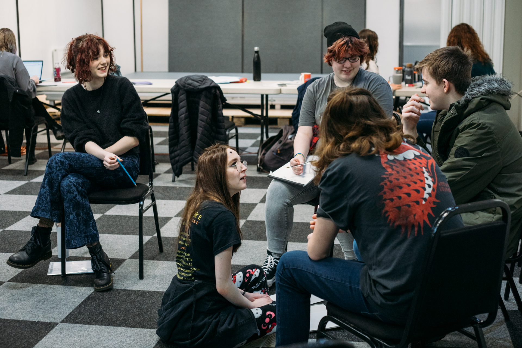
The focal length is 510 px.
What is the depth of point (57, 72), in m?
5.172
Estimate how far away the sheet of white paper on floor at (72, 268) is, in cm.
240.8
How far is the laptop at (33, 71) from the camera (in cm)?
522.7
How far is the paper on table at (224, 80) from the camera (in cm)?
453.5
